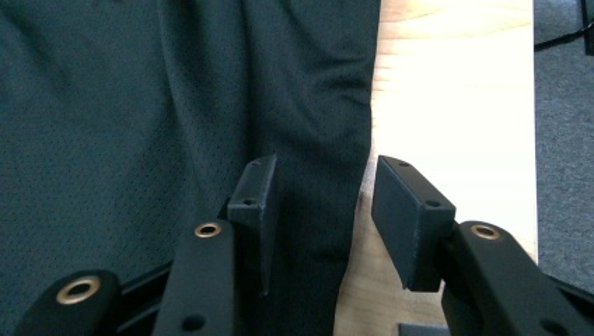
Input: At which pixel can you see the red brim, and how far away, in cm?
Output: Not visible.
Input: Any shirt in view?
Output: Yes.
